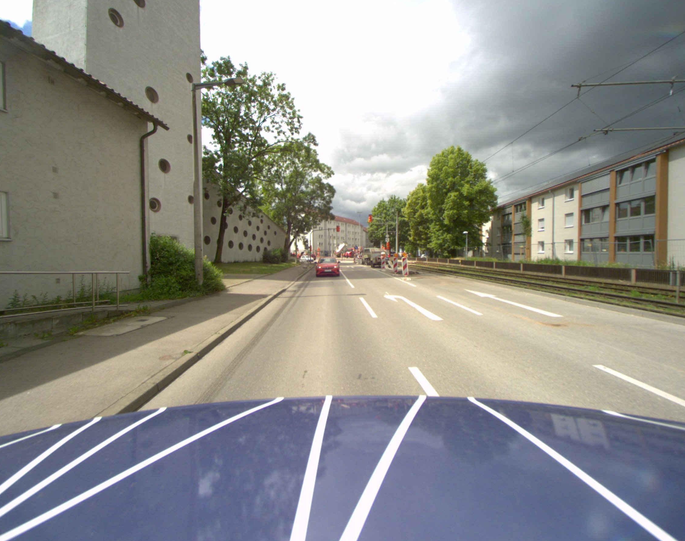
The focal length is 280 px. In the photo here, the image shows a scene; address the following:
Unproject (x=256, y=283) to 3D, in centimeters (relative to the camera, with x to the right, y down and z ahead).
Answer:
(-473, 69, 1488)

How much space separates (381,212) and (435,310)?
6164 centimetres

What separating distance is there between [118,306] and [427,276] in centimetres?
1693

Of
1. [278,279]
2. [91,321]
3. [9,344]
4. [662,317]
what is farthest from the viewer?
[278,279]

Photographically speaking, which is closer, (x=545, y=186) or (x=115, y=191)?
(x=115, y=191)

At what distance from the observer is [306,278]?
19.5 m

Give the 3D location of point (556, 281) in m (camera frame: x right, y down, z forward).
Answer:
(12.13, 0.57, 16.41)

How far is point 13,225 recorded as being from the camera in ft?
18.6

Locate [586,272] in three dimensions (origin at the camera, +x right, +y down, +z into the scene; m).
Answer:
(13.07, 0.04, 15.59)

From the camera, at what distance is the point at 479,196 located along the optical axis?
39658 millimetres

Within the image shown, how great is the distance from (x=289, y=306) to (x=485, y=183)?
38.5m

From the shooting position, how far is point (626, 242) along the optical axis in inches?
887

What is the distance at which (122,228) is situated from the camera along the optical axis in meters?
8.30

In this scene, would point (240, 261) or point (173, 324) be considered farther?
point (240, 261)

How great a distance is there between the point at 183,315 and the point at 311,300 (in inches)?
168

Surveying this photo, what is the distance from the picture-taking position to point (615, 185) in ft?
73.4

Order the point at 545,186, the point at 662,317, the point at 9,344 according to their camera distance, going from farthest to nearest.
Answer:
the point at 545,186 → the point at 662,317 → the point at 9,344

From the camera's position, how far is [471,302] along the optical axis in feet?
31.1

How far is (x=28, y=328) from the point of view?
16.0 feet

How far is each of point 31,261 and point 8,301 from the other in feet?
3.13

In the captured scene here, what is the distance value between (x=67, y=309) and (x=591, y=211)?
1355 inches

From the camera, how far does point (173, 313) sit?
24.3 feet

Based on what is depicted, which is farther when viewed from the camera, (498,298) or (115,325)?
(498,298)
